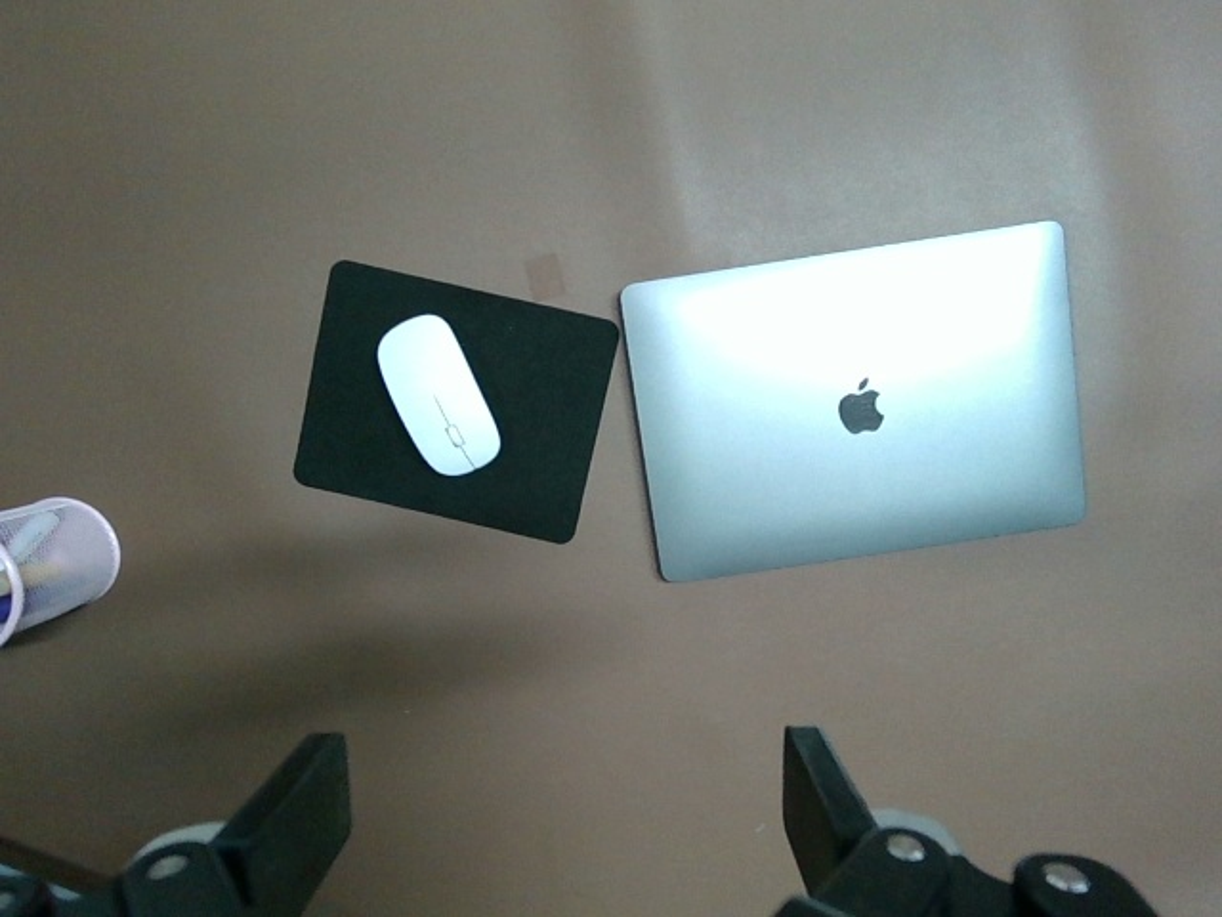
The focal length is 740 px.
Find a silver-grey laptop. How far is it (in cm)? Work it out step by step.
Pixel: (875, 400)
Endpoints: (640, 435), (1074, 370)
Span in the image = sqrt((1074 - 640)^2 + (435 - 370)^2) = 439 px
Actual span ≈ 30.2 cm
Depth = focal length * actual span / span in the image = 740 * 30.2 / 439 = 50.9 cm
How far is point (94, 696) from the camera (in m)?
0.554
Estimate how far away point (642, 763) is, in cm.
55.0
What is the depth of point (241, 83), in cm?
50.0
